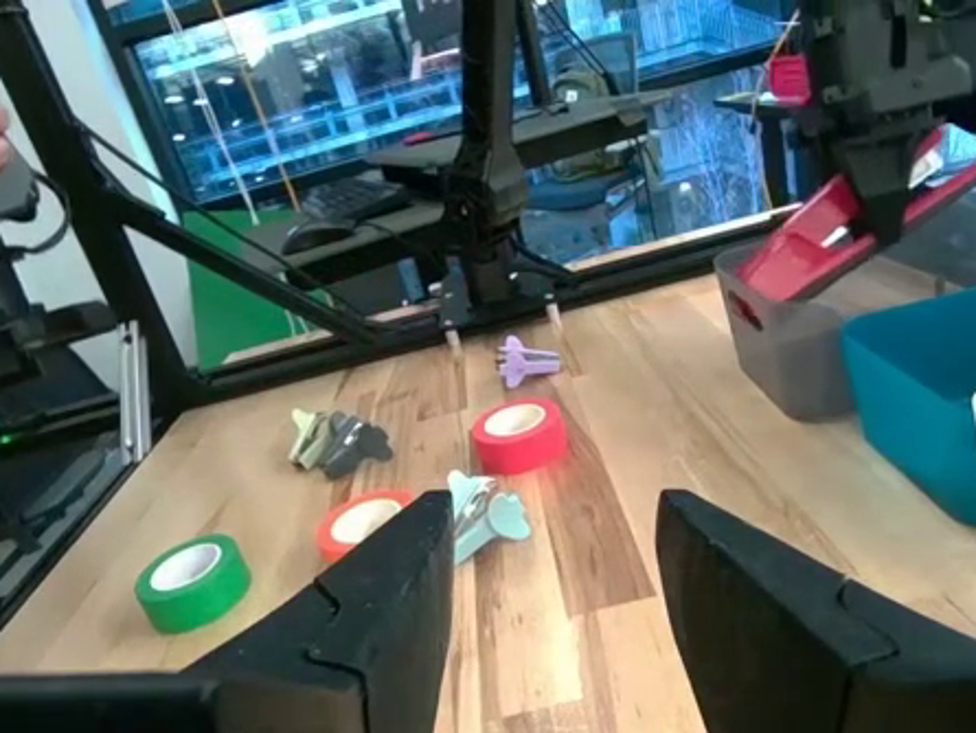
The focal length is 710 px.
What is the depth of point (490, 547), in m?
0.407
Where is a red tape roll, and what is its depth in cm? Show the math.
Pixel: (520, 429)
Edge pixels: (477, 451), (564, 422)
Size in the image = √((564 - 477)² + (451 - 422)²) = 92 px
Physical size ≈ 6.3 cm
Distance = focal length · physical size / size in the image = 710 · 6.3 / 92 = 48.6 cm
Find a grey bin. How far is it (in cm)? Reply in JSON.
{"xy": [955, 253], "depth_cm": 52.6}
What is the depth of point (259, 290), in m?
0.740
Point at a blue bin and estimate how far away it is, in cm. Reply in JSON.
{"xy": [959, 341], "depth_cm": 40.1}
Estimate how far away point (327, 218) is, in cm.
125.0
